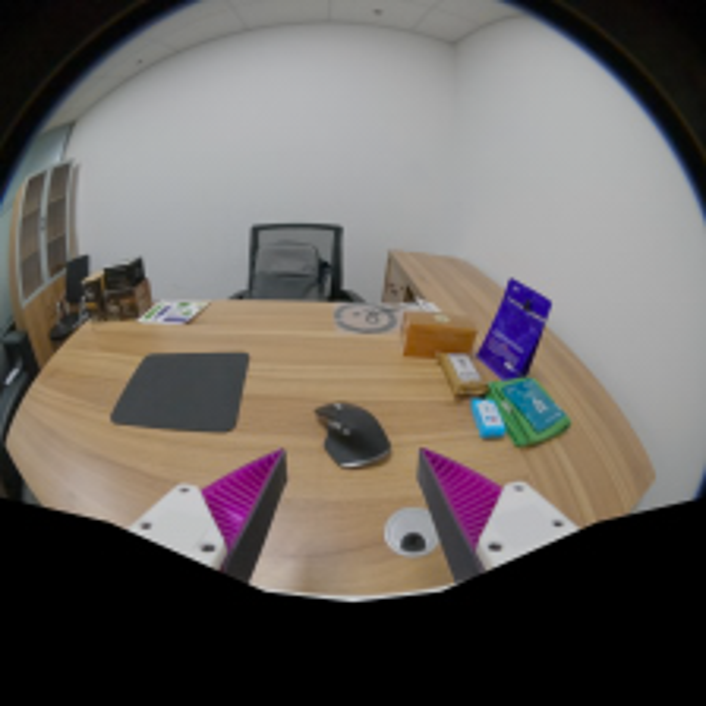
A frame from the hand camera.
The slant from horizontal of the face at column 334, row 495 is 0 deg.
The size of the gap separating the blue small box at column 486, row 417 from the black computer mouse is 158 mm.
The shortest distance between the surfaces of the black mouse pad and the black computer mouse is 123 mm.
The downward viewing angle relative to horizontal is 34 deg.
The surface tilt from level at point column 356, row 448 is 22 deg.
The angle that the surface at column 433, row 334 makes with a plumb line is 3 deg.
